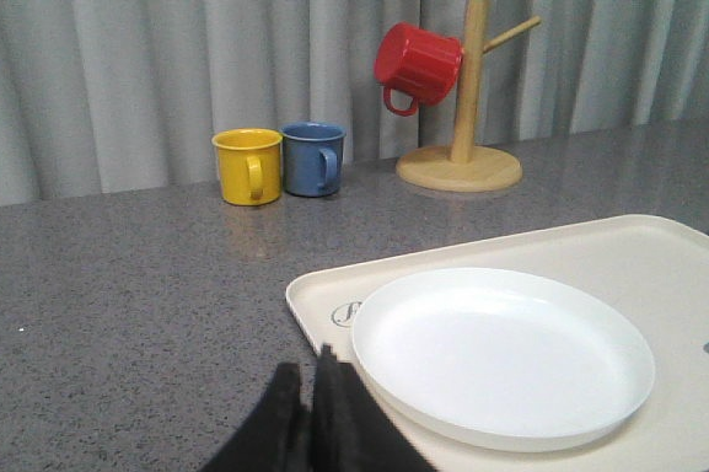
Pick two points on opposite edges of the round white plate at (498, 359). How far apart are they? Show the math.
Real span ≈ 17.7 cm
Edges: (351, 333), (651, 386)
Span in the image = √((651 - 351)² + (386 - 333)²) = 305 px
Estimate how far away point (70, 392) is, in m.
0.380
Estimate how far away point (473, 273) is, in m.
0.467
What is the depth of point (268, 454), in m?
0.084
